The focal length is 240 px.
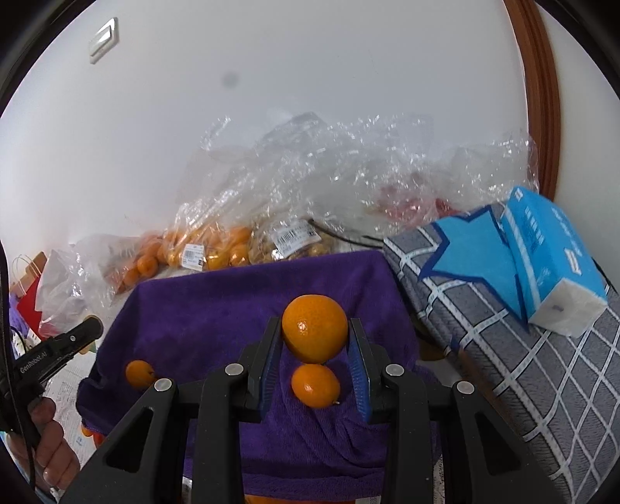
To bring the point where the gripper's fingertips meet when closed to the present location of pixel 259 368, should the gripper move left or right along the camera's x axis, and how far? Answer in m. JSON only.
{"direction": "left", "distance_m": 0.021}

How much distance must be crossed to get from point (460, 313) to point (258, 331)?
17.7 cm

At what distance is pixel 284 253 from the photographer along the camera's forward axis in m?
0.282

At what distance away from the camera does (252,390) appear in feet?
0.231

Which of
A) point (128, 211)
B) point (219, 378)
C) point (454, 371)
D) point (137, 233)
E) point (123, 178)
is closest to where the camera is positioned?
point (219, 378)

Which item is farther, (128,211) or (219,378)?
(128,211)

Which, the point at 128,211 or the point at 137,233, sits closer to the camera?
the point at 128,211

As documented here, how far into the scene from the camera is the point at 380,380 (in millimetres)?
75

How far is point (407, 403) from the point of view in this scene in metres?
0.060

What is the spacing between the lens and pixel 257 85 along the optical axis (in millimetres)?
277

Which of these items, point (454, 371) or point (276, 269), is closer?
point (454, 371)

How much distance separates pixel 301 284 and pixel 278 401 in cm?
11.9

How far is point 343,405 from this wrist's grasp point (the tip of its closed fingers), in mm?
69

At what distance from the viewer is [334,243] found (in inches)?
10.94

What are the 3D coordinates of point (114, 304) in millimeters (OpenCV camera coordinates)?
(-353, 71, 306)

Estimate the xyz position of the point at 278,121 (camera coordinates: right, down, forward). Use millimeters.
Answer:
(-54, -215, 311)

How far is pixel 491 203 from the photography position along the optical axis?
0.852 feet

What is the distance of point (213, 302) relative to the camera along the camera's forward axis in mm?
260

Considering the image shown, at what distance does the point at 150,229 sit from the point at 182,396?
0.472m

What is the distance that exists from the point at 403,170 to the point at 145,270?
1.469 ft

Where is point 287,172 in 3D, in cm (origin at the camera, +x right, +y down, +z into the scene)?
(-3.8, -12.9, 32.1)

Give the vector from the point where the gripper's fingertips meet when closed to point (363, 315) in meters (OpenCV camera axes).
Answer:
(0.042, 0.009, 0.075)

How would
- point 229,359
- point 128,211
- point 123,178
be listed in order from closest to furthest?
point 229,359 < point 123,178 < point 128,211

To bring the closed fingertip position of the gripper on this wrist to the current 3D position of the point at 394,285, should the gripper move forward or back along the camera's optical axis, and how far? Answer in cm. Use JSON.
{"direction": "forward", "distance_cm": 6.2}

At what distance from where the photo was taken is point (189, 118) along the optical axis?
298 millimetres

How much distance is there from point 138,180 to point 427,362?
53.2 cm

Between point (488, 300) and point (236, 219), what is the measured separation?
32.8 cm
